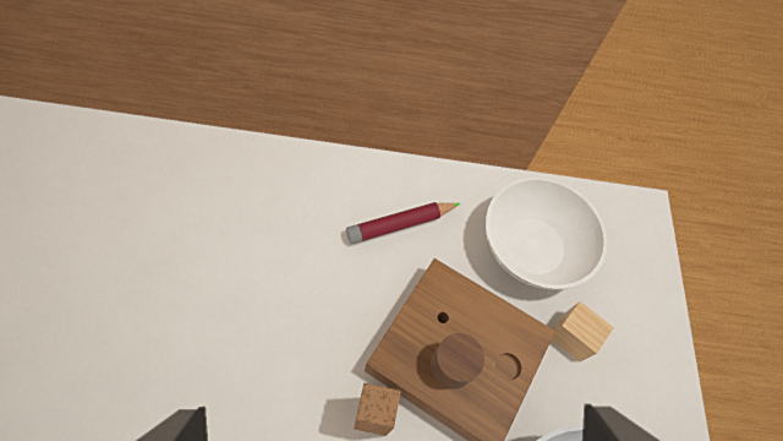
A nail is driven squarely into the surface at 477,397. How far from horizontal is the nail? 90 deg
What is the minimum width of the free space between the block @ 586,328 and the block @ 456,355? 0.5 cm
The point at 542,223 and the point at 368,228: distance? 16.2 cm
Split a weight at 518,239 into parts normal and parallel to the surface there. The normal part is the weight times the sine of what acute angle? 90 deg
